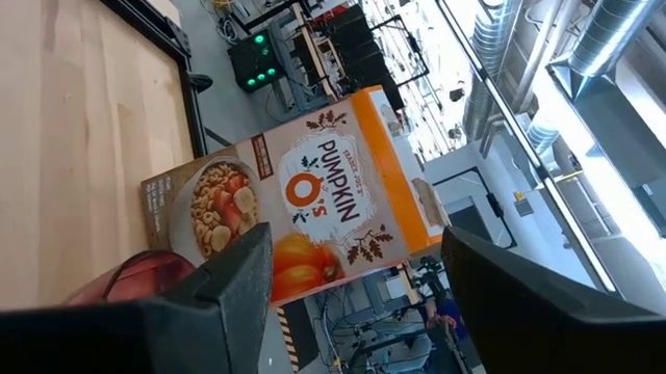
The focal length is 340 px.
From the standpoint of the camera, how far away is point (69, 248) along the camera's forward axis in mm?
314

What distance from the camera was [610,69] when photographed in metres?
2.477

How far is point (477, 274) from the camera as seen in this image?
8.1cm

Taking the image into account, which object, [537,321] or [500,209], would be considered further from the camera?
[500,209]

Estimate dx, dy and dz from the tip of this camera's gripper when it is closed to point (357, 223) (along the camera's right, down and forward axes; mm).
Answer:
(18, 21, 240)

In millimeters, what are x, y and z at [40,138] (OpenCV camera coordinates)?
(-288, -47, 332)

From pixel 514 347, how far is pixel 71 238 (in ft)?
1.248

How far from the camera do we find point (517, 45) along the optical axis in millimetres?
3842

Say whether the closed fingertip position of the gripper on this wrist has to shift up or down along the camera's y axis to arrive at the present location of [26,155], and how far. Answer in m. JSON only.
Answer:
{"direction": "up", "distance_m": 0.047}

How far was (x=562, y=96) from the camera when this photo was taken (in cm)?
293.6

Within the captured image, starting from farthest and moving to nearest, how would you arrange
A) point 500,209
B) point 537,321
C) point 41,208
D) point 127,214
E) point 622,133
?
point 500,209 > point 622,133 > point 127,214 > point 41,208 > point 537,321

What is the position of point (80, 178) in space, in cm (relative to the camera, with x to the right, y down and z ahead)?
(-26.5, -0.8, 35.6)

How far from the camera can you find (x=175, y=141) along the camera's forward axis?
54.9cm

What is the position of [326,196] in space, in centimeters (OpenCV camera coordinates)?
(-0.4, 1.2, 36.3)

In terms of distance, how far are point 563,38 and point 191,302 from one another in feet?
13.403

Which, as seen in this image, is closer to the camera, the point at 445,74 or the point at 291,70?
the point at 291,70

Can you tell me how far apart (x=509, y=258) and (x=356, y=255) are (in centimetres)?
27.1

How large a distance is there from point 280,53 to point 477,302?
11.372 feet

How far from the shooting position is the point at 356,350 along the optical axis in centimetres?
332.7

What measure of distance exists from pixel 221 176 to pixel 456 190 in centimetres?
469.1

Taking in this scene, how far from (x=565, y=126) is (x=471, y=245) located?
12.340 feet

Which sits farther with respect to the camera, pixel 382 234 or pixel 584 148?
pixel 584 148

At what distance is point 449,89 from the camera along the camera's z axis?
4.726 m

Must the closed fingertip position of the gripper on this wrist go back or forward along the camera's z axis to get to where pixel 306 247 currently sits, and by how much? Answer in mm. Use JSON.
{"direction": "forward", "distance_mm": 248}

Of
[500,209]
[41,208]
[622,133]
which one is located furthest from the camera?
[500,209]

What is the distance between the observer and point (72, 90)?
0.393 metres

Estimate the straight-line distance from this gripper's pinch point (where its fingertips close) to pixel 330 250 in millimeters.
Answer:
246
